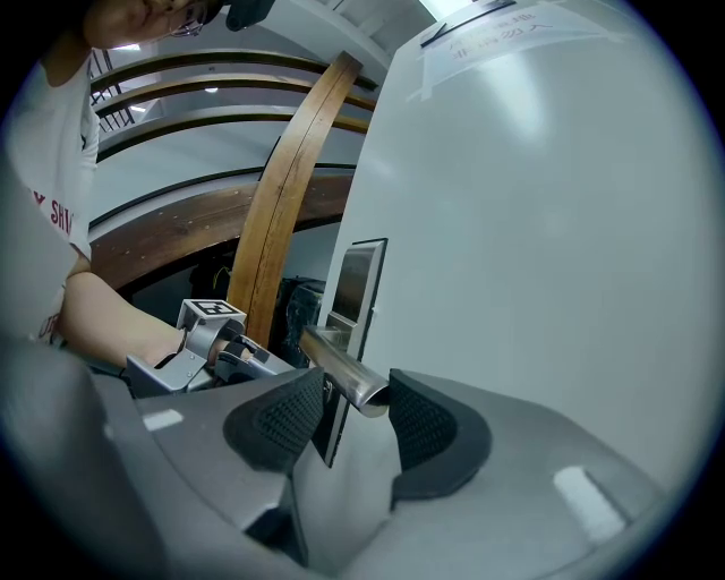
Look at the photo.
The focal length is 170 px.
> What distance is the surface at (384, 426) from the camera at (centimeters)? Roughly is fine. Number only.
16
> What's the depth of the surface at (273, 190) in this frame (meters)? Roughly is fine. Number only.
0.49
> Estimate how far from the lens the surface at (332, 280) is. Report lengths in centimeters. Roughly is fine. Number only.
29
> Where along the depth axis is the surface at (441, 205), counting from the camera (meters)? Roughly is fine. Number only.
0.17
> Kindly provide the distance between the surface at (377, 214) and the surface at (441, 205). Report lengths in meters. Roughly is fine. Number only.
0.10
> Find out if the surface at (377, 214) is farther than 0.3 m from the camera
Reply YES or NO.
NO
